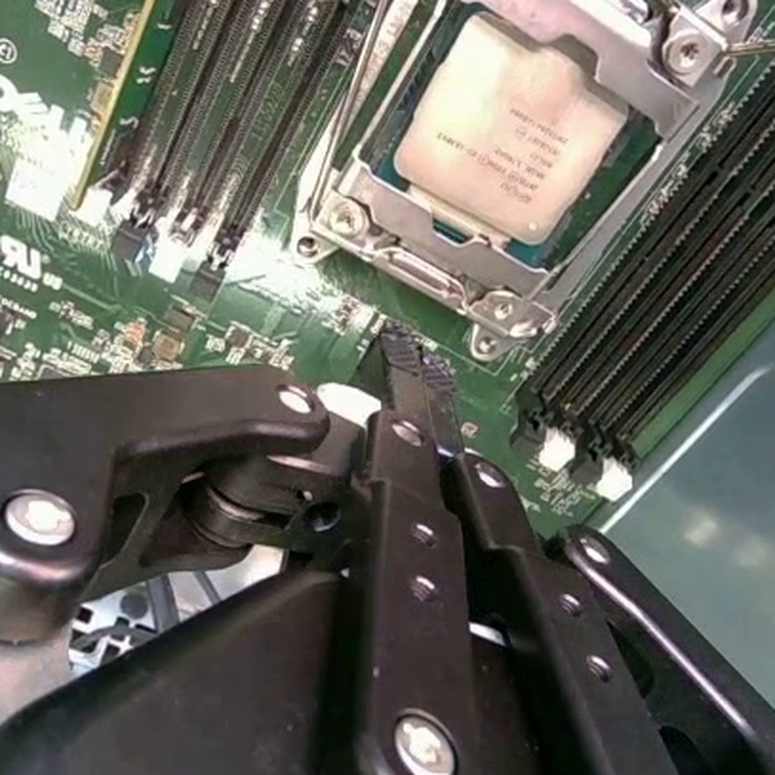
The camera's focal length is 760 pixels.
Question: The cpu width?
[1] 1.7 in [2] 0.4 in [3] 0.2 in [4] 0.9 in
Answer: 1

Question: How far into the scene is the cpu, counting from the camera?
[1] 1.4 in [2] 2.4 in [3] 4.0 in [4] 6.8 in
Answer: 4

